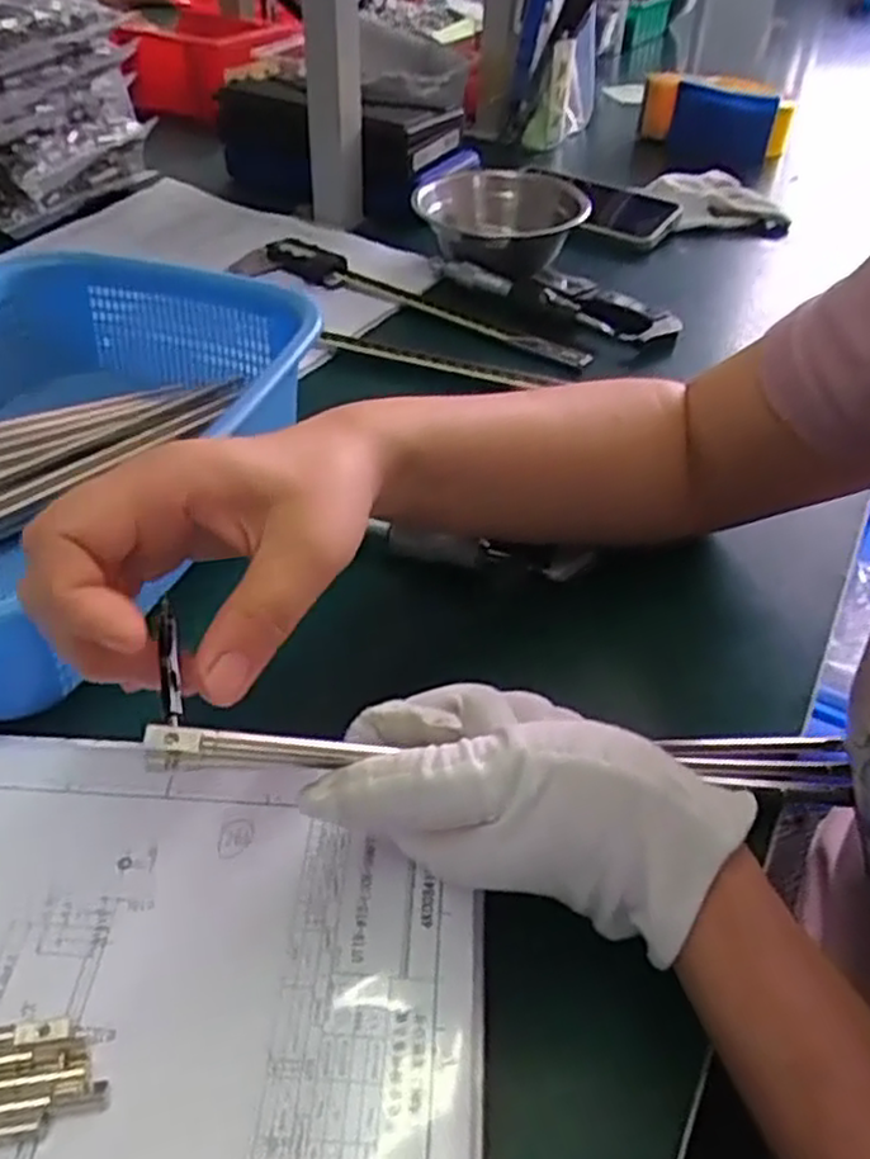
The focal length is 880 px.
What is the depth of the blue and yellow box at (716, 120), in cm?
89.7
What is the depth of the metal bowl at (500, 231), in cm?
67.1
